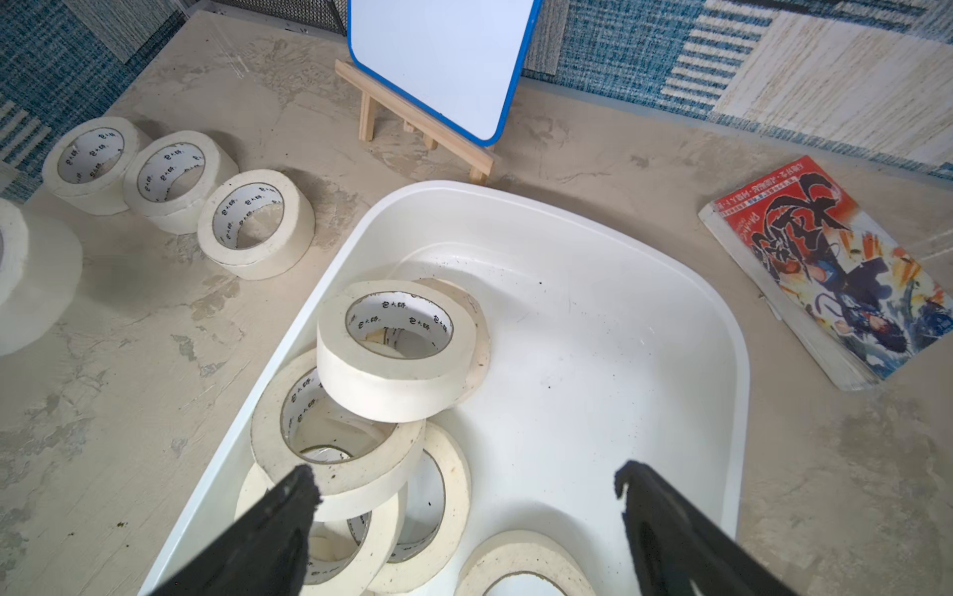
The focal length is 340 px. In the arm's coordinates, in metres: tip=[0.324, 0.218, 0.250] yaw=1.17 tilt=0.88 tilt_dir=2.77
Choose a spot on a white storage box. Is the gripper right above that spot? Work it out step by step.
White storage box: at (593, 361)
Spot straight below the gripper: (480, 465)
Gap right in the image ≈ 0.114 m
Gap up in the image ≈ 0.090 m
Image right, in the arm's axes = (cos(yaw), sin(yaw)) = (cos(1.17), sin(1.17)) = (0.390, 0.921)
Image up, in the arm's axes = (-sin(yaw), cos(yaw)) = (-0.921, 0.390)
Move = gap right * image right + gap up * image up = 0.114 * (0.390, 0.921) + 0.090 * (-0.921, 0.390) = (-0.038, 0.140) m
Target = tip + move = (0.324, 0.218) + (-0.038, 0.140) = (0.286, 0.358) m
Length of the move = sqrt((-0.038)^2 + 0.140^2) = 0.145 m
Lined up (within 0.02 m)? 0.145 >= 0.02, so no
